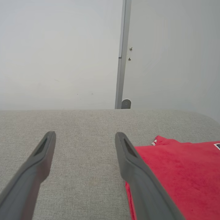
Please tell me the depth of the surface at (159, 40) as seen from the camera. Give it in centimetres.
63.9 cm.
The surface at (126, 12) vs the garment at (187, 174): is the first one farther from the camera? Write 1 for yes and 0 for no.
1
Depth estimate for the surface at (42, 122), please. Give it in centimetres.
36.0 cm.
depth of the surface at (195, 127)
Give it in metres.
0.398 m.
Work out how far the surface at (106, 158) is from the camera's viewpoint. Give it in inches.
10.9 in.
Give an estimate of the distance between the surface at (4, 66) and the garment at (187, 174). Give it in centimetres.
67.7 cm.
